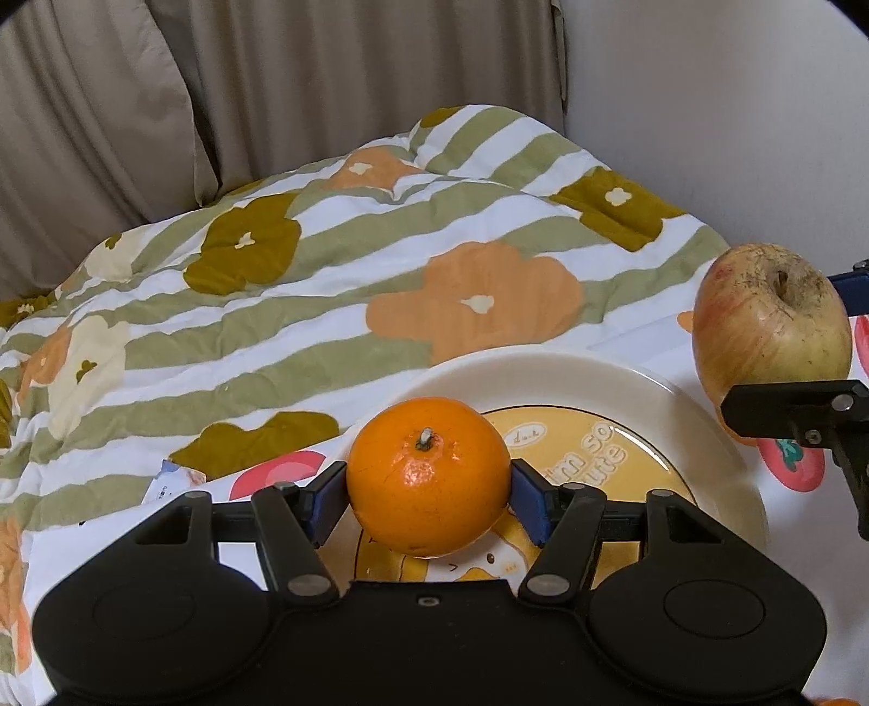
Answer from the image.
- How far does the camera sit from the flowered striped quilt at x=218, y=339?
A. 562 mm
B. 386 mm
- A. 562 mm
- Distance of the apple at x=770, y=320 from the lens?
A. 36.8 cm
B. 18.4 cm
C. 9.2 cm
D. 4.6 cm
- C. 9.2 cm
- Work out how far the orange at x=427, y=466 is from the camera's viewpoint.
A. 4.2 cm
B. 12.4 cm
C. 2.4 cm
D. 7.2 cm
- B. 12.4 cm
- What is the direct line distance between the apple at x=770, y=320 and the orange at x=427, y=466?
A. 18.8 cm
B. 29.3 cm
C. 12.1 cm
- C. 12.1 cm
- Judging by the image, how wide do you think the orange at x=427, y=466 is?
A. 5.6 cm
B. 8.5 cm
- A. 5.6 cm
